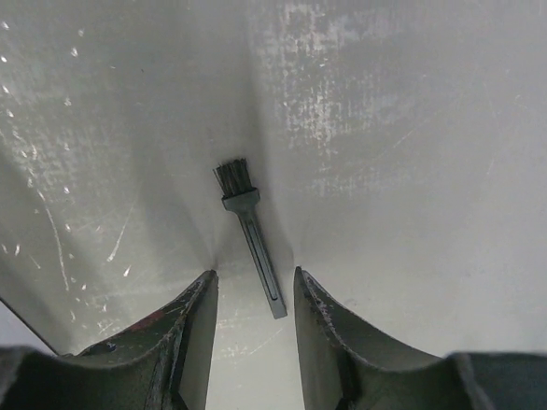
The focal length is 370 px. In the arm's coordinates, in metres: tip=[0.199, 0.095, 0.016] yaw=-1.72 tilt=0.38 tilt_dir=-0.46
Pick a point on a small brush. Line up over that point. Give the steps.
Small brush: pixel (251, 238)
Spot straight below the gripper: (254, 267)
Error right in the image ≈ -0.001 m
Error up in the image ≈ 0.015 m
Image right, in the arm's axes = (cos(yaw), sin(yaw)) = (cos(-1.72), sin(-1.72)) = (-0.149, -0.989)
Image up, in the arm's axes = (-sin(yaw), cos(yaw)) = (0.989, -0.149)
Move = error right × image right + error up × image up = -0.001 × (-0.149, -0.989) + 0.015 × (0.989, -0.149) = (0.015, -0.001) m
Target = tip + move = (0.199, 0.095) + (0.015, -0.001) = (0.214, 0.094) m
Length of the move = √(0.015² + (-0.001)²) = 0.015 m
Lined up before the move (within 0.02 m)? 0.015 < 0.02, so yes
